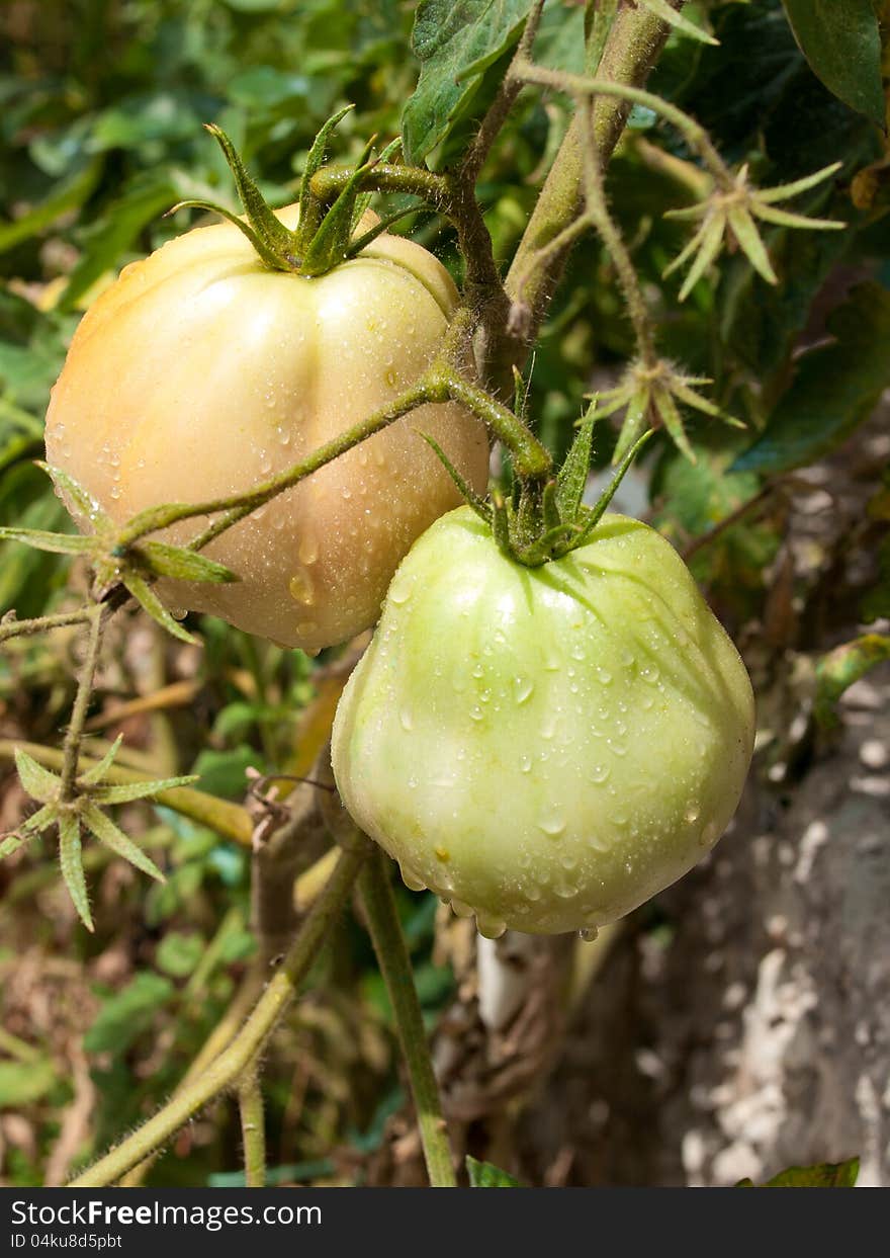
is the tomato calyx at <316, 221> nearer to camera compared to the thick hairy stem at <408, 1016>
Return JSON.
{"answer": true}

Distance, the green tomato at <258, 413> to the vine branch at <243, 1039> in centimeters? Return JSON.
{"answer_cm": 14.0}

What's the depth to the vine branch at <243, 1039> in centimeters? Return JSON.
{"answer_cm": 39.7}

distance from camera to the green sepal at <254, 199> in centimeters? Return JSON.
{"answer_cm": 33.5}

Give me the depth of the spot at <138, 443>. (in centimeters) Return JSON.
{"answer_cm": 33.6}

